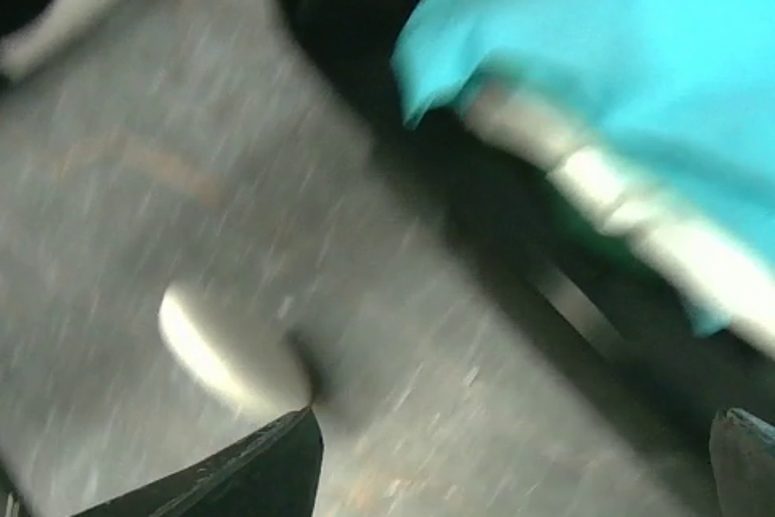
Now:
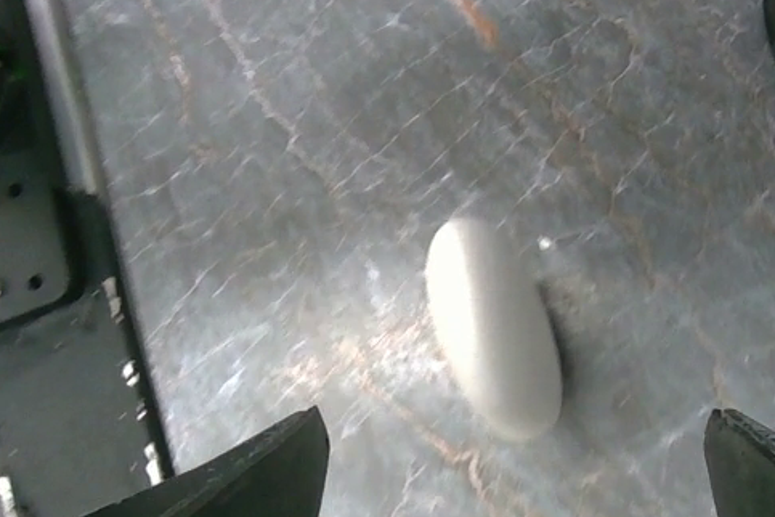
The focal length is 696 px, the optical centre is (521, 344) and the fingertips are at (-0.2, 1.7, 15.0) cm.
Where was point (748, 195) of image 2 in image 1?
[400, 234]
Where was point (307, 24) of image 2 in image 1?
[85, 229]
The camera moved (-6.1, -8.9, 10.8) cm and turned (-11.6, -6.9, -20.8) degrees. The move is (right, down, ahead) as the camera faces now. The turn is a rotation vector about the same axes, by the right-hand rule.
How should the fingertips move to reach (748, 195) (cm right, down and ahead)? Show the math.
In image 1: (400, 234)
Lens distortion: small
Corrected for the turn = (400, 234) rotated by (11.6, 6.9, 20.8) degrees = (554, 64)
Disparity in x = 554 − 748 = -194 px
Pixels from centre = 554 − 521 = 33 px
Depth = (focal length × move right − pixels from centre × move ahead) ÷ disparity = (696 × (-6.1) − 33 × 10.8) ÷ (-194) = (-4245.6 − 356.4) ÷ (-194) = -4602 ÷ (-194) = 23.7 cm
Right of the camera = (x − centre x) × depth ÷ focal length = (748 − 521) × 23.7 ÷ 696 = 7.7 cm
Down from the camera = (y − centre y) × depth ÷ focal length = (195 − 344) × 23.7 ÷ 696 = -5.1 cm
Offset = (right, down, depth) − fingertips = (7.7, -5.1, 23.7) − (-0.2, 1.7, 15.0) = (7.9, -6.8, 8.7) cm
Would the fingertips close on that exact spot? no
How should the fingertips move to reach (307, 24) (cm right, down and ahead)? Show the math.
In image 1: (85, 229)
Lens distortion: small
Corrected for the turn = (85, 229) rotated by (11.6, 6.9, 20.8) degrees = (259, -46)
Disparity in y = -46 − 24 = -70 px
Pixels from centre = -46 − 344 = -390 px
Depth = (focal length × move down − pixels from centre × move ahead) ÷ disparity = (696 × (-8.9) − (-390) × 10.8) ÷ (-70) = (-6194.4 − (-4212)) ÷ (-70) = -1982.4 ÷ (-70) = 28.3 cm
Right of the camera = (x − centre x) × depth ÷ focal length = (307 − 521) × 28.3 ÷ 696 = -8.7 cm
Down from the camera = (y − centre y) × depth ÷ focal length = (24 − 344) × 28.3 ÷ 696 = -13.0 cm
Offset = (right, down, depth) − fingertips = (-8.7, -13.0, 28.3) − (-0.2, 1.7, 15.0) = (-8.5, -14.7, 13.3) cm
Would the fingertips close on that exact spot? no
